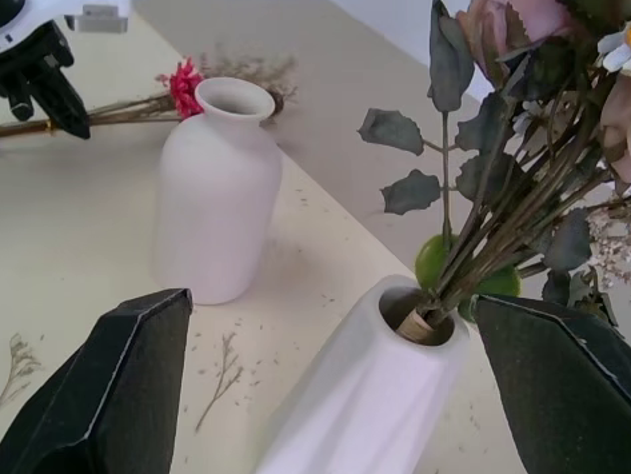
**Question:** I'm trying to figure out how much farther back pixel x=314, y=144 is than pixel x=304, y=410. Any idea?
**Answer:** 0.346 metres

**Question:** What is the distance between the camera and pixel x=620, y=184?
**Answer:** 0.145 metres

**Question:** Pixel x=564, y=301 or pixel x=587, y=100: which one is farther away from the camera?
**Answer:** pixel x=564, y=301

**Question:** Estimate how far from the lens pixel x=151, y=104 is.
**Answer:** 0.517 metres

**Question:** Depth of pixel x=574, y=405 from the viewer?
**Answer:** 0.073 metres

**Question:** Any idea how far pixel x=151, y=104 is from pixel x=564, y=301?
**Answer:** 0.446 metres

